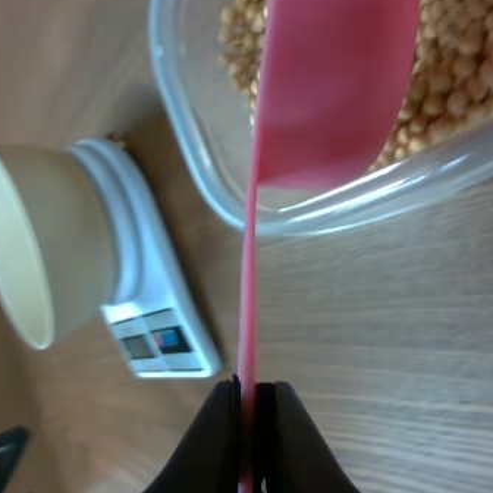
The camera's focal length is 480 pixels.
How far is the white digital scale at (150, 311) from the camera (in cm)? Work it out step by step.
True span ≈ 21.2 cm
Edge pixels: (80, 141), (177, 377)
Span in pixels = √((177 - 80)² + (377 - 141)²) = 255 px
Distance = focal length × true span / span in pixels = 480 × 21.2 / 255 = 39.9 cm
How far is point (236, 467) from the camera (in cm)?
7.2
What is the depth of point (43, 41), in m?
0.47
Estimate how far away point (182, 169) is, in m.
0.34
